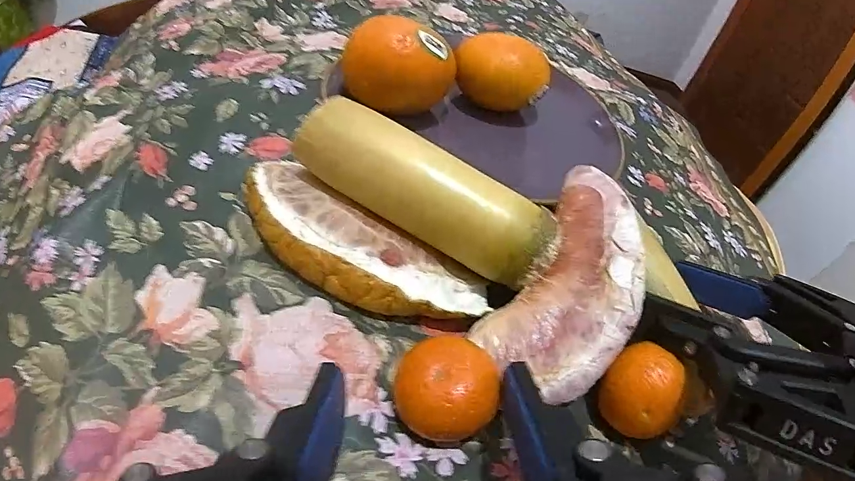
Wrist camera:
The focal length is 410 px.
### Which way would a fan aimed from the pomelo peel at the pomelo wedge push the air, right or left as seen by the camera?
right

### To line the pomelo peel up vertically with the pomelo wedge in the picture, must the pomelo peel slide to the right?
yes

